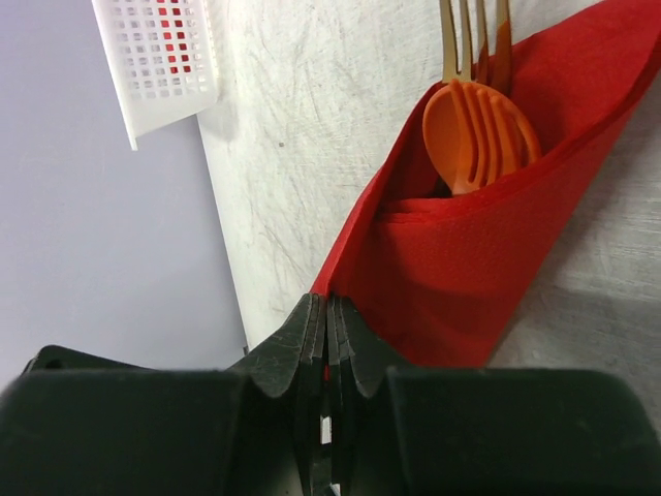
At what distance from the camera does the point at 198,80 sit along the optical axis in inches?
17.04

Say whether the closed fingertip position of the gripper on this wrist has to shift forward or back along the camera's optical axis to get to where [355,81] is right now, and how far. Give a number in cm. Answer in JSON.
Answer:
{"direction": "forward", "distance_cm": 4.8}

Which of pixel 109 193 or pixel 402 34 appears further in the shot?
pixel 109 193

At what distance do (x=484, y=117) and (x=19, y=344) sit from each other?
760 millimetres

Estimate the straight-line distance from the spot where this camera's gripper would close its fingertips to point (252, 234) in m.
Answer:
0.353

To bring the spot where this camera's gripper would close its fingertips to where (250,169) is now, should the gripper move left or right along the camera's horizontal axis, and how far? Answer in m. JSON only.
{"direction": "left", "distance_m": 0.078}

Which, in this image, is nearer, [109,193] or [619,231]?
[619,231]

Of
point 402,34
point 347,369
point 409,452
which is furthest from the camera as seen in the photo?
point 402,34

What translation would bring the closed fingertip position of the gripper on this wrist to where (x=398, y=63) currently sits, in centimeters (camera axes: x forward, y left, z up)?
(1.5, -3.1, 9.3)

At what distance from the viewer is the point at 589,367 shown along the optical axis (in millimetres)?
119

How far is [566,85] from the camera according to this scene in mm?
99

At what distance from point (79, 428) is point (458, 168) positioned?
11.9 cm

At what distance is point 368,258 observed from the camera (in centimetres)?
14.2

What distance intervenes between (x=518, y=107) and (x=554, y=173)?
0.027 meters

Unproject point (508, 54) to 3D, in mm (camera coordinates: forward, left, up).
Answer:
(111, -50, 53)

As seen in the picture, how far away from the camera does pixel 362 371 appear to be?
0.077 meters

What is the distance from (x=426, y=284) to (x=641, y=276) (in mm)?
57

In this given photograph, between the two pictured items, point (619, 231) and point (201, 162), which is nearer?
point (619, 231)

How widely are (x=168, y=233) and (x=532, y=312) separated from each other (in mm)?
655

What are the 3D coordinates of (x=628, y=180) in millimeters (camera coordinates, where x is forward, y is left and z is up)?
(97, -72, 16)

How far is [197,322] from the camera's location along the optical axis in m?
0.739

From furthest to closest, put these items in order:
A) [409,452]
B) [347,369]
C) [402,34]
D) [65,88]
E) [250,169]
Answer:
[65,88] > [250,169] > [402,34] > [347,369] > [409,452]

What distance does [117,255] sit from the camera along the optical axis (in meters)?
0.665

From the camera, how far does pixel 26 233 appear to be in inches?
23.89

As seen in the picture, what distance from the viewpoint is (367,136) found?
20.0cm

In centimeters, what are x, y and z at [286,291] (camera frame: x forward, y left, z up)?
(40.8, 4.2, -4.5)

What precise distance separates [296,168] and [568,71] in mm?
218
